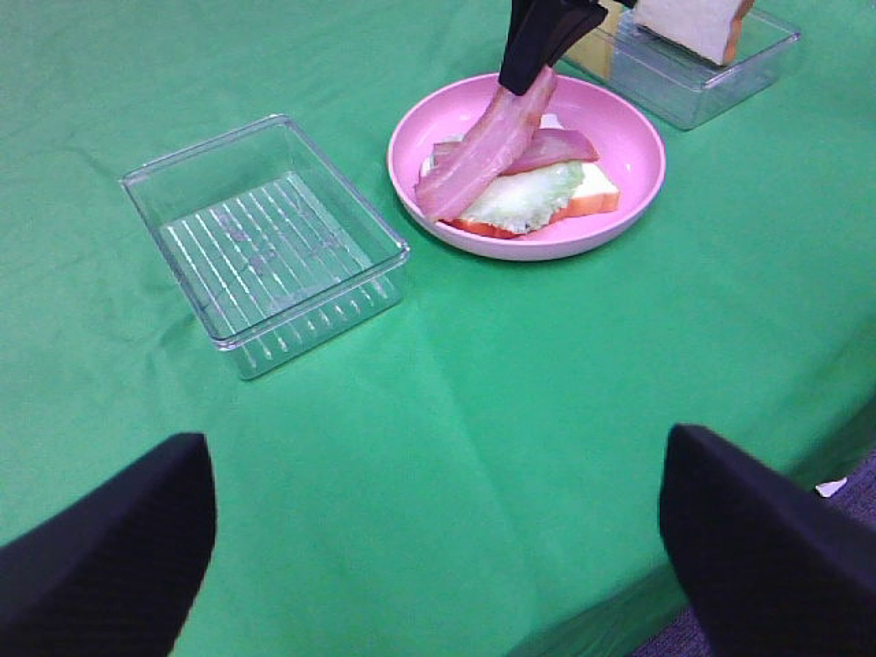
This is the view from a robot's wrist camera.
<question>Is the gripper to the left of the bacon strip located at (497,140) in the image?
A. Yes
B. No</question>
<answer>A. Yes</answer>
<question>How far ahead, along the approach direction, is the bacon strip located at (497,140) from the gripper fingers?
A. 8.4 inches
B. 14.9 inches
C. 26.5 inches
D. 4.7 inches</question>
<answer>B. 14.9 inches</answer>
